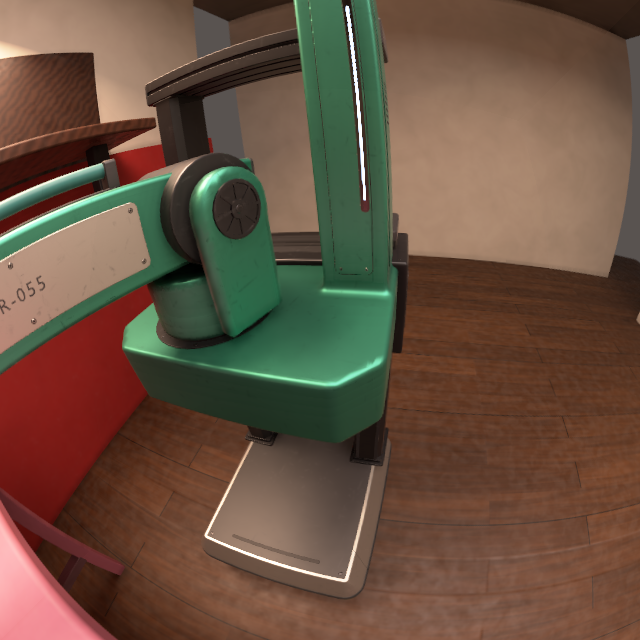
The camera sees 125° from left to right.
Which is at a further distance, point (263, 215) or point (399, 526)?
point (399, 526)

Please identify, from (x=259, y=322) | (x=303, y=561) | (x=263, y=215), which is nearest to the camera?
(x=263, y=215)

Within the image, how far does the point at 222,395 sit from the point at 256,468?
2.110 ft

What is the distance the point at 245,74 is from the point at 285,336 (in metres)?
0.43

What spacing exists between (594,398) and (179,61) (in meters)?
3.16

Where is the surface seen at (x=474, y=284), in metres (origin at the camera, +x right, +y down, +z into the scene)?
(1.235, -0.284, 2.120)

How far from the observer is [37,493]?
2.233 feet

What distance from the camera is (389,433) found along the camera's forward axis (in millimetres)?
1143

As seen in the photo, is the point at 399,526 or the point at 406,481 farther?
the point at 406,481

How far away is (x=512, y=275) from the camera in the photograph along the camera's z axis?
2.21 meters

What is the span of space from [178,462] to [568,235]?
347.9cm

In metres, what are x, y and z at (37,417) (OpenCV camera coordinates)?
(-1.168, 0.403, 0.766)

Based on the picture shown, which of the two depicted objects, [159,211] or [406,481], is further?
[406,481]

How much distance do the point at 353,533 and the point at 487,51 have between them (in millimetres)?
3150

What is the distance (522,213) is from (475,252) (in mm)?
613

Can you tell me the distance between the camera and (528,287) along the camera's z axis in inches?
79.31

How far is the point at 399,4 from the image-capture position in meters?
1.36

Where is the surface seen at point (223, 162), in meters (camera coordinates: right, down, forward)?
(-0.090, -0.148, 0.238)

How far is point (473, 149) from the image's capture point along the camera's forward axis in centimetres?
197.2

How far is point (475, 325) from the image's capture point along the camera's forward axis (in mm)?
1684

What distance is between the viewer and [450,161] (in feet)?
6.88

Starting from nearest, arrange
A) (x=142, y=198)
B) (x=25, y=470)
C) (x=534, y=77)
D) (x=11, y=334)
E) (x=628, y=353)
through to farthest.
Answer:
(x=11, y=334)
(x=142, y=198)
(x=25, y=470)
(x=628, y=353)
(x=534, y=77)

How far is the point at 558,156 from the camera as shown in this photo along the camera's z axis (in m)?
1.70
